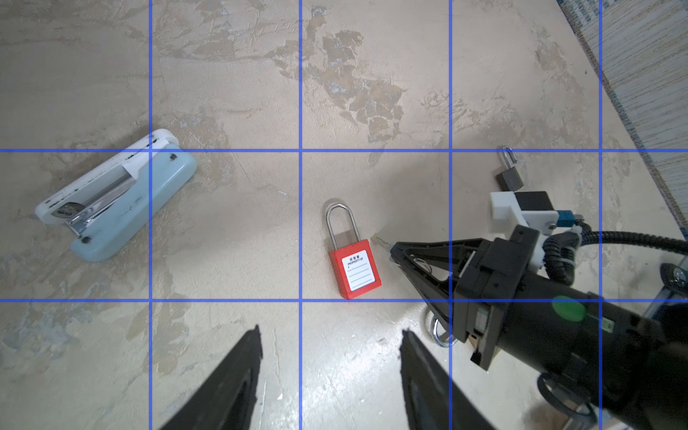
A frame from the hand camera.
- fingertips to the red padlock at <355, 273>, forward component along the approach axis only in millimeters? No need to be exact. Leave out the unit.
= 119
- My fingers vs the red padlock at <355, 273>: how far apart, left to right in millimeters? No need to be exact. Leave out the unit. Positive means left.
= -27
